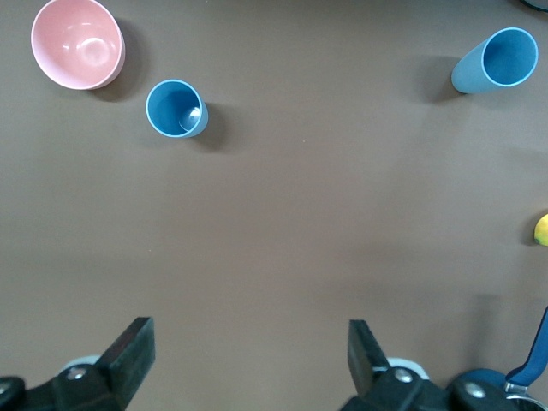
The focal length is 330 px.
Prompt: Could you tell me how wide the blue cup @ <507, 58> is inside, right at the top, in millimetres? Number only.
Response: 75

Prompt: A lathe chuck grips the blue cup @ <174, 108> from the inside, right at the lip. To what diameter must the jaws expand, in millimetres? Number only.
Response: 73

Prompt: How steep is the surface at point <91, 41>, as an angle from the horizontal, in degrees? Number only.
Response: 10

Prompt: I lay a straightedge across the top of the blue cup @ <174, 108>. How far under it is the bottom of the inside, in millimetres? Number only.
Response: 106

